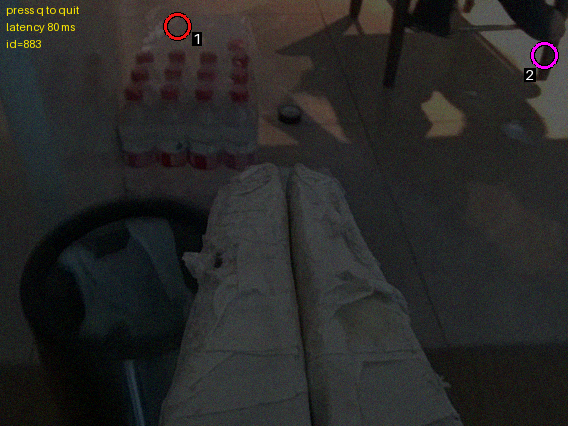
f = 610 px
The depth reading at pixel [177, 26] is 1.29 metres.
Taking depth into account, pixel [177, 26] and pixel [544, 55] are 0.92 metres apart.
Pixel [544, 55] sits 1.59 metres from the camera.
